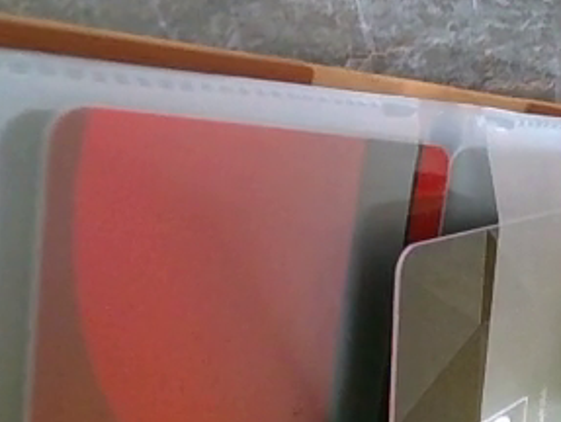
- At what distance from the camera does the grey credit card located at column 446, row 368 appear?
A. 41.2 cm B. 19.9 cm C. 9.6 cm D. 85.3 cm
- C
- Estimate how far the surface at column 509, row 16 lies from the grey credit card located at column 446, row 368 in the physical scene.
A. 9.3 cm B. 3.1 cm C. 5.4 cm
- C
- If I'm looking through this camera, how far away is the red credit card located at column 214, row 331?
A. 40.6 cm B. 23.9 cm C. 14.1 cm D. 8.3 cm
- D
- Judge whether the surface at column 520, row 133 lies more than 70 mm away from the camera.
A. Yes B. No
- A
